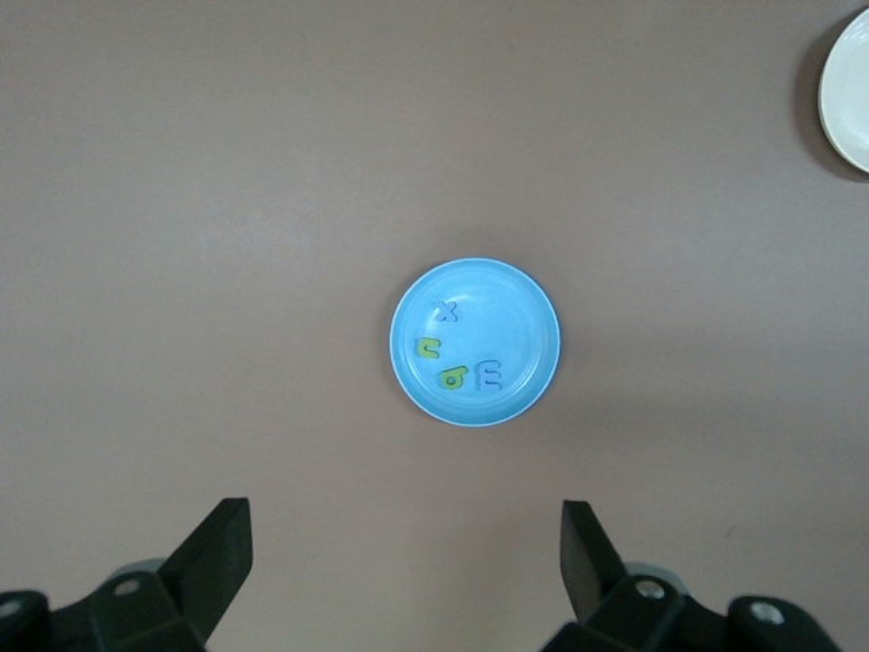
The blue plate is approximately 199 mm in width.
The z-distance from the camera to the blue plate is 639 mm.
